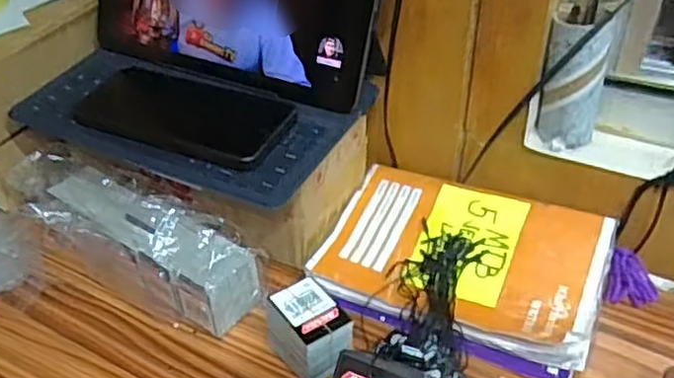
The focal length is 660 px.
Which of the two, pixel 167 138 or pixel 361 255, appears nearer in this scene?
pixel 361 255

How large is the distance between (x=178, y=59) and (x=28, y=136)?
0.156 metres

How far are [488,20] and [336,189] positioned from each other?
0.175 meters

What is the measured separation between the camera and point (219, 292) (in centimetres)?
46.9

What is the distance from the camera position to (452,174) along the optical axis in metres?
0.595

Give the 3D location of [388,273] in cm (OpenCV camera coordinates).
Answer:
(3.8, 6.6, 52.1)

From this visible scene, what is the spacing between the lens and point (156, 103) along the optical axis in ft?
1.947

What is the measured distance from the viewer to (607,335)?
19.24 inches

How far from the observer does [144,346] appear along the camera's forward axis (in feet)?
1.593

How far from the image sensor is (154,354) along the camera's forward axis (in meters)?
0.480

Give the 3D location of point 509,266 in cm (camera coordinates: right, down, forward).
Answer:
(12.9, 6.0, 52.3)

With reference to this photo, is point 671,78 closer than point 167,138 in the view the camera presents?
Yes

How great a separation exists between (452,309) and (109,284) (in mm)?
273

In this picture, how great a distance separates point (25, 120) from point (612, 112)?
486 millimetres

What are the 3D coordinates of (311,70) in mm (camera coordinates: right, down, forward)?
(-22, -93, 521)

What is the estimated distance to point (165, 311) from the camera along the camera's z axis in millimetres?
511

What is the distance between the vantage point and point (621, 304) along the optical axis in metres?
0.508

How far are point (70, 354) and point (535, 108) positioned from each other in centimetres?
40.6

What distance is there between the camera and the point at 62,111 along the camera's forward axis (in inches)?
21.08

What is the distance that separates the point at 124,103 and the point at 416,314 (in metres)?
0.311
